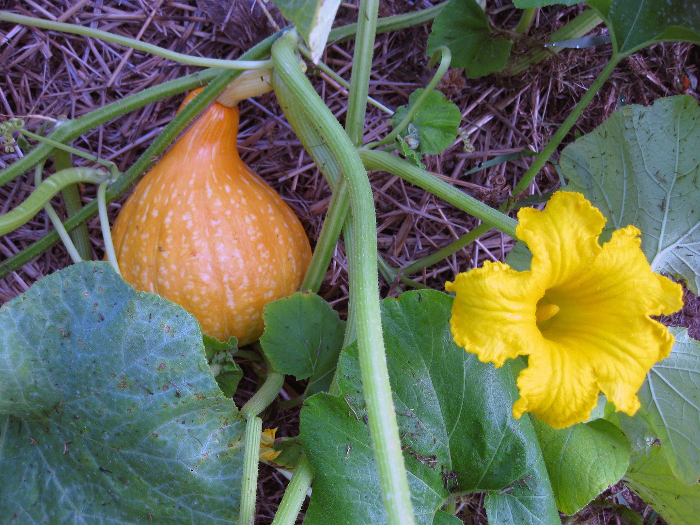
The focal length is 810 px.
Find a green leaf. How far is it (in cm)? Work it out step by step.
Pixel: (303, 339)
Edge pixels: (287, 297), (324, 391)
Apparent size = √((324 - 287)² + (391 - 297)²) = 101 px
Real size ≈ 7.6 cm
Distance = focal length · real size / apparent size = 810 · 7.6 / 101 = 61.0 cm
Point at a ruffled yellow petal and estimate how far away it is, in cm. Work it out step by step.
Pixel: (495, 312)
Edge pixels: (484, 264), (508, 358)
Apparent size = √((508 - 484)² + (358 - 264)²) = 97 px
Real size ≈ 5.7 cm
Distance = focal length · real size / apparent size = 810 · 5.7 / 97 = 47.6 cm
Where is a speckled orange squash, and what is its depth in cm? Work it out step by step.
Pixel: (210, 232)
Edge pixels: (183, 103), (253, 341)
Apparent size = √((253 - 183)² + (341 - 103)²) = 248 px
Real size ≈ 19.4 cm
Distance = focal length · real size / apparent size = 810 · 19.4 / 248 = 63.4 cm
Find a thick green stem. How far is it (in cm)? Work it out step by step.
Pixel: (438, 189)
Edge pixels: (360, 150), (514, 227)
Apparent size = √((514 - 360)² + (227 - 150)²) = 172 px
Real size ≈ 12.2 cm
Distance = focal length · real size / apparent size = 810 · 12.2 / 172 = 57.5 cm
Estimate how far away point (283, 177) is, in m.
0.728
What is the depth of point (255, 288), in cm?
63.7
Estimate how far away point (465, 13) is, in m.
0.654
